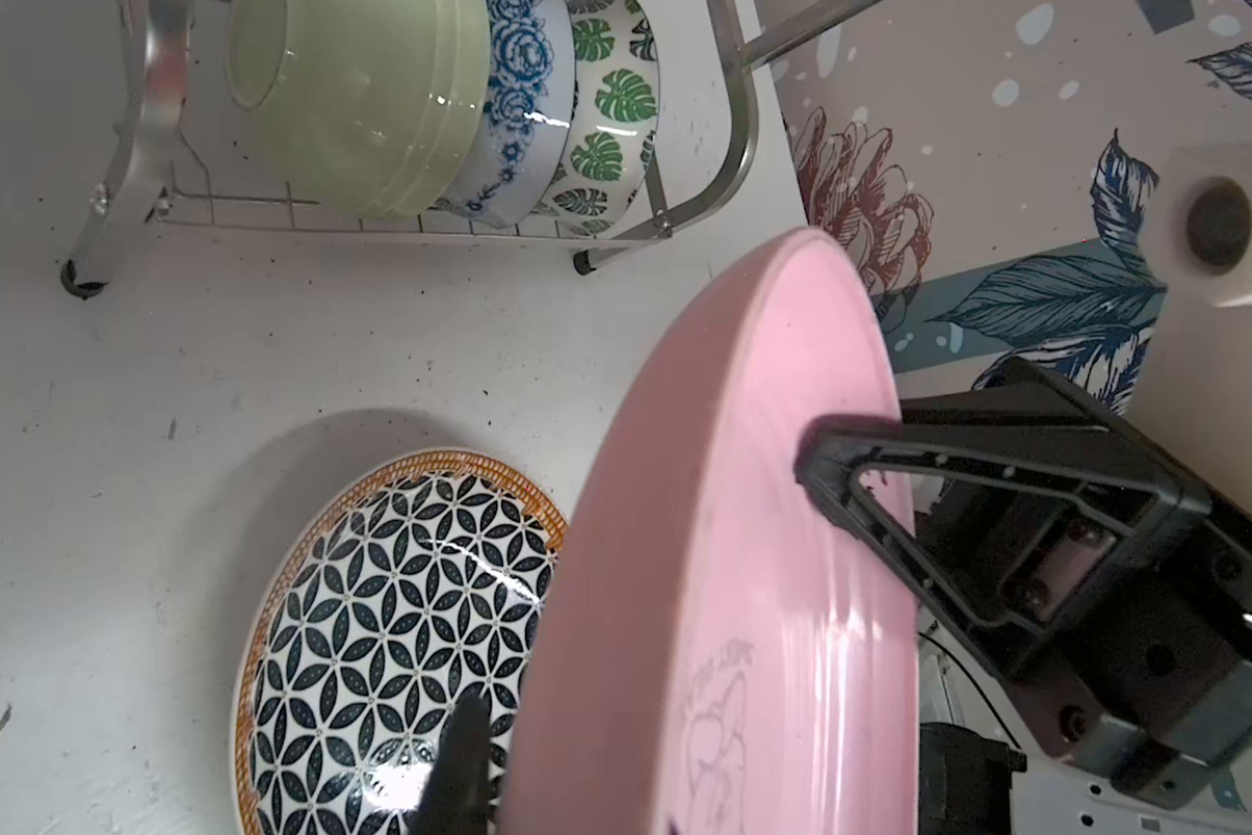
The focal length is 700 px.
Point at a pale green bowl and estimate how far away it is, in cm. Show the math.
Pixel: (361, 15)
Edge pixels: (226, 64), (488, 64)
Size in pixels = 488 - 226 = 262 px
Physical size ≈ 9.7 cm
Depth = focal length × physical size / size in pixels = 700 × 9.7 / 262 = 25.9 cm
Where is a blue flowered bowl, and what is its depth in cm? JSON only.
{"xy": [527, 110], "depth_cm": 28.7}
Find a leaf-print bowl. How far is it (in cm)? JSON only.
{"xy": [596, 179], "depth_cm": 33.9}
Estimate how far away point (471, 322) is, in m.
0.43
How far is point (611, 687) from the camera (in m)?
0.07
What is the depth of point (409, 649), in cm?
32.9
